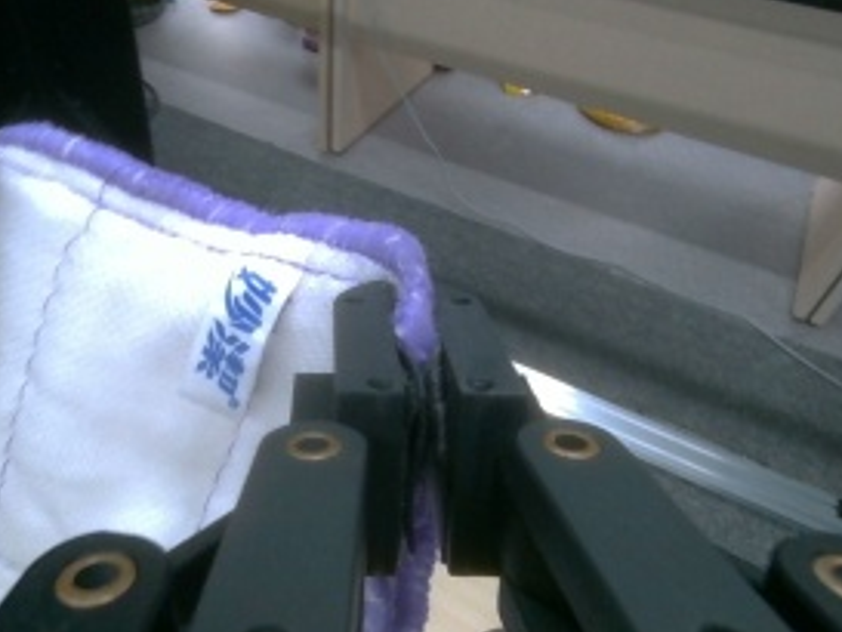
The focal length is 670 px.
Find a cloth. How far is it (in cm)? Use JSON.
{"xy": [134, 294], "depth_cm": 12.9}
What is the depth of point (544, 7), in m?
1.331
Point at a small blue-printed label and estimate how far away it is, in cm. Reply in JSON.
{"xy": [251, 300], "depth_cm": 10.2}
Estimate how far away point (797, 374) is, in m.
1.326
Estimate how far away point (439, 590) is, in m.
0.385
